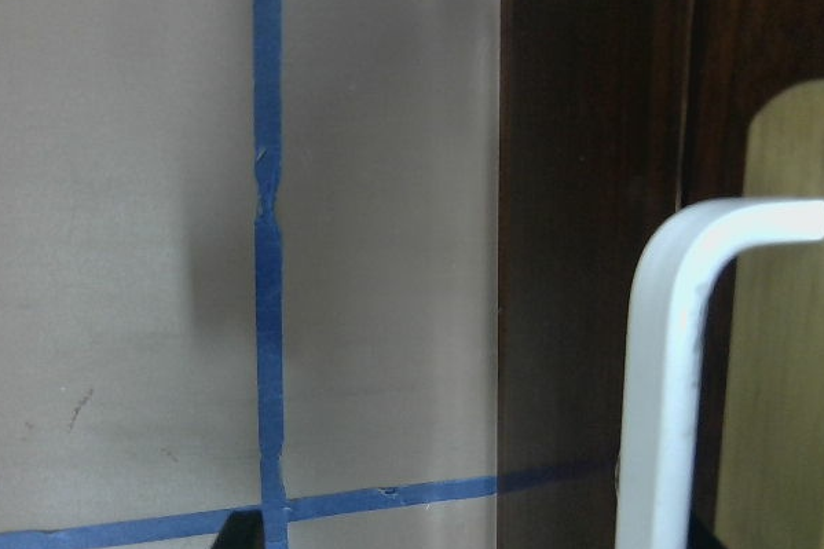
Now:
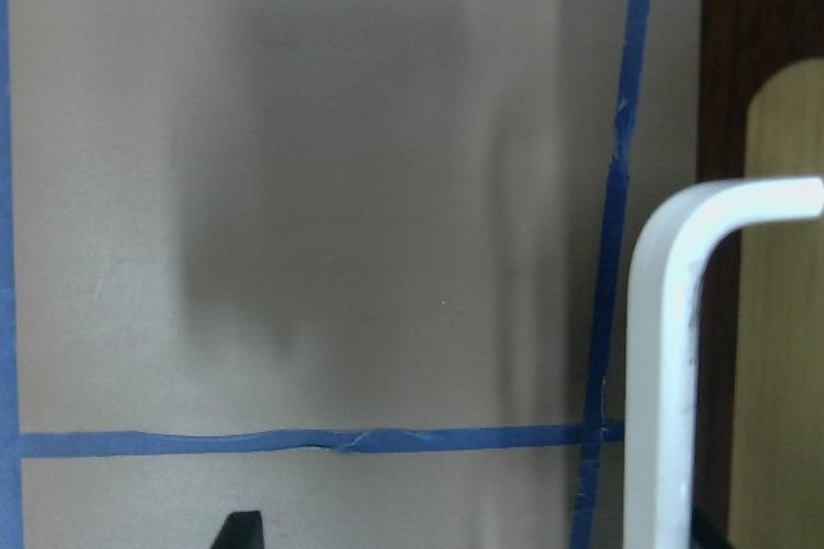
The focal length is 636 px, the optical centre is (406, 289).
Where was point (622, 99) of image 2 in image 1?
[260, 147]
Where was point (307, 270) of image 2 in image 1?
out of view
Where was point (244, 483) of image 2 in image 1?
out of view
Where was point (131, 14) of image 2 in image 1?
out of view
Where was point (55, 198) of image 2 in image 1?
out of view
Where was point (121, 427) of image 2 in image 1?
out of view
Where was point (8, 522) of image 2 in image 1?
out of view
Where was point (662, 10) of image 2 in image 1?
[298, 44]
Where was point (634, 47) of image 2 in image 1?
[268, 88]
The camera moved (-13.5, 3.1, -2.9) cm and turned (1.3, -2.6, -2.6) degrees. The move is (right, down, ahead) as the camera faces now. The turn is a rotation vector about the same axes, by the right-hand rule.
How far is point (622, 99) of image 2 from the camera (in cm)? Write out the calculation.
Same point in image 1: (260, 147)
Lens distortion: small
Without the rotation = (260, 147) rotated by (-1.3, 2.6, 2.6) degrees = (297, 158)
Shift in x = 297 - 622 = -325 px
Pixels from centre = 297 - 406 = -109 px
Depth = (focal length × move right - pixels from centre × move ahead) / shift = (636 × (-13.5) - (-109) × (-2.9)) / (-325) = (-8586 - 316.1) / (-325) = -8902.1 / (-325) = 27.4 cm
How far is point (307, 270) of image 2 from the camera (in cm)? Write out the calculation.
Same point in image 1: out of view, so can't triangulate
Depth ≈ 25.7 cm
